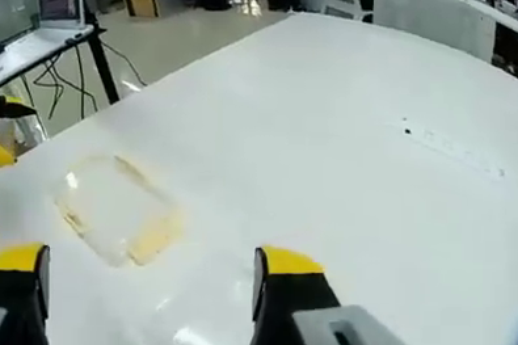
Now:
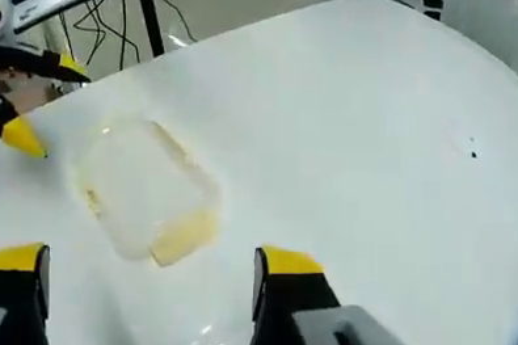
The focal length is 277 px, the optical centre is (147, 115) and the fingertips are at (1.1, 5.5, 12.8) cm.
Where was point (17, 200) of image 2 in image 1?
[8, 234]
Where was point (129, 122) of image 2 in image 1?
[96, 159]
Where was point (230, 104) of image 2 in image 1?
[180, 133]
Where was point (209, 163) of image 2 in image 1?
[168, 182]
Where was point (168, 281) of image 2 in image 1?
[148, 276]
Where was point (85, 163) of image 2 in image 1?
[65, 195]
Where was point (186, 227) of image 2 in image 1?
[156, 233]
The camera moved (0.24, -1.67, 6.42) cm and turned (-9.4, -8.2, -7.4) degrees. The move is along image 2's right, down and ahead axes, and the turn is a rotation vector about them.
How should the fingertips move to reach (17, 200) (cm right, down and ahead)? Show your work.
Same point in image 1: (8, 234)
Lens distortion: too large to triangulate
Depth by eye ≈ 28.8 cm
Right of the camera ≈ -15.1 cm
Down from the camera ≈ 9.9 cm
From the fingertips = (right, down, depth) − fingertips = (-15.1, 9.9, 28.8) − (1.1, 5.5, 12.8) = (-16.2, 4.4, 16.0) cm
Is that point where the fingertips would close? no
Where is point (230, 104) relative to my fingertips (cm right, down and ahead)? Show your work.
Same point in image 1: (180, 133)
Lens distortion: too large to triangulate
Depth by eye ≈ 34.6 cm
Right of the camera ≈ 10.7 cm
Down from the camera ≈ -1.5 cm
From the fingertips = (right, down, depth) − fingertips = (10.7, -1.5, 34.6) − (1.1, 5.5, 12.8) = (9.6, -7.0, 21.8) cm
Is that point where the fingertips would close? no
